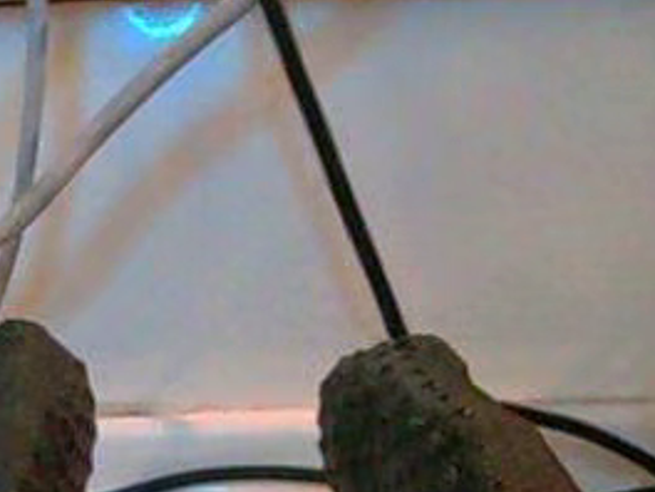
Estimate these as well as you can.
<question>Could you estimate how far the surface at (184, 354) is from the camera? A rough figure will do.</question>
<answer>15 inches</answer>
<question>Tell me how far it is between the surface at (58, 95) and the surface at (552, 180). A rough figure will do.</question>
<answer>7 inches</answer>
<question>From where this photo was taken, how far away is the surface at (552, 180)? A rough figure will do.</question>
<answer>15 inches</answer>
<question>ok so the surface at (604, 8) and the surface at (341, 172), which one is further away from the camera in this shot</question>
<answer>the surface at (604, 8)</answer>
